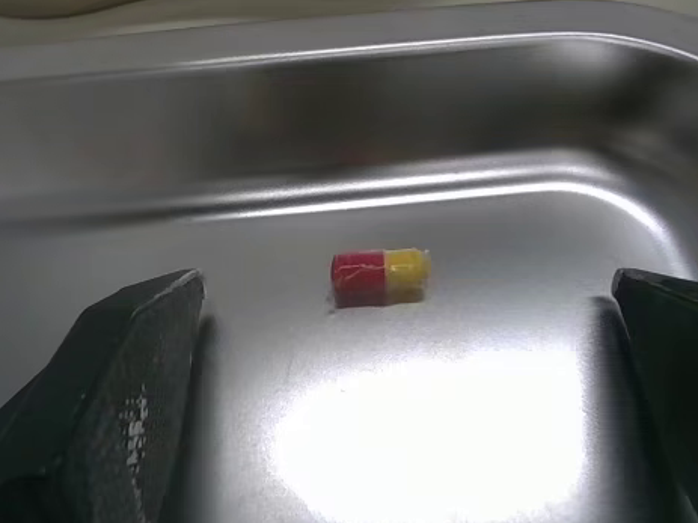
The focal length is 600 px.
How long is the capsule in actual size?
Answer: Roughly 1.7 cm.
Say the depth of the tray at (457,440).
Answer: Roughly 9.5 cm.
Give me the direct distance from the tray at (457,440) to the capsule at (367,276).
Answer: Roughly 3.1 cm.
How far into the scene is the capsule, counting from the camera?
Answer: Roughly 10.5 cm.
